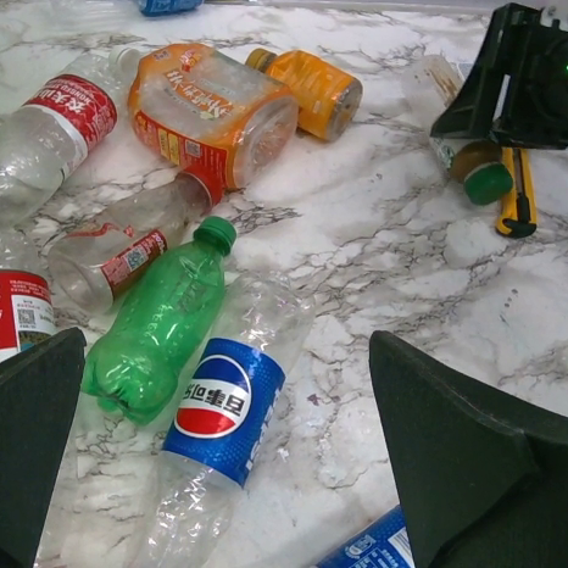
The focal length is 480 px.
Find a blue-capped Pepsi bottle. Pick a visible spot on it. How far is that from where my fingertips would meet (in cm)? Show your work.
Where the fingertips would meet: at (226, 342), depth: about 14.9 cm
Blue-capped Pepsi bottle: at (261, 329), depth: about 31.1 cm
Ahead = object depth - fingertip depth = 31.1 - 14.9 = 16.2 cm
Right of the fingertips: about 1.6 cm
Down from the fingertips: about 1.2 cm
Distance = sqrt(ahead^2 + right^2 + down^2) = sqrt(16.2^2 + 1.6^2 + 1.2^2) = 16.3 cm
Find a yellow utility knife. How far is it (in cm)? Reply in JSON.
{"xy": [516, 223], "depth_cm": 45.4}
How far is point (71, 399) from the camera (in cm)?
13.9
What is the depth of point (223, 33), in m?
0.556
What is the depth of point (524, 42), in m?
0.364
